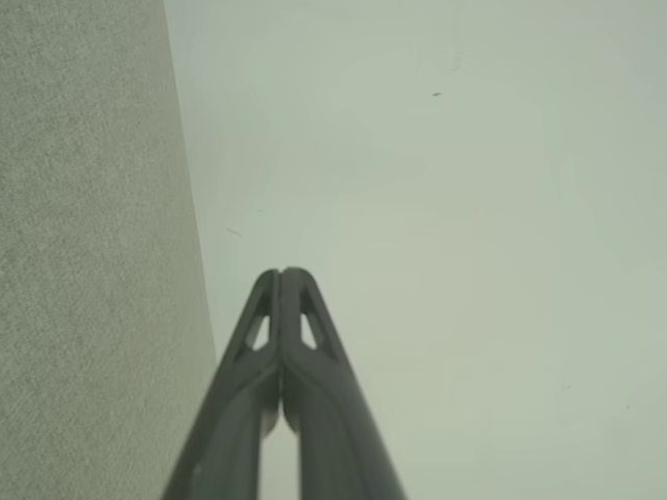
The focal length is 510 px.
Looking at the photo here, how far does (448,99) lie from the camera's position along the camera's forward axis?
1.606 ft

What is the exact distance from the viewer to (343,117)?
49.0 cm

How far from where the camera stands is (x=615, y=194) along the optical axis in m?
0.525

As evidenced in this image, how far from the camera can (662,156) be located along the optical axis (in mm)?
516

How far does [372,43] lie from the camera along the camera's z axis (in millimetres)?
467

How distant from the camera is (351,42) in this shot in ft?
1.526

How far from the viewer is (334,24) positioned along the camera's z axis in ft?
1.504

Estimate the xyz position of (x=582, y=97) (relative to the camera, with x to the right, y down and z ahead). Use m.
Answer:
(0.233, -0.143, 0.497)

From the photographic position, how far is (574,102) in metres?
0.498

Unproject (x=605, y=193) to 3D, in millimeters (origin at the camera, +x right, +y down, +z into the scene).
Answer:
(269, -56, 524)

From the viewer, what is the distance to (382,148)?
1.655 feet
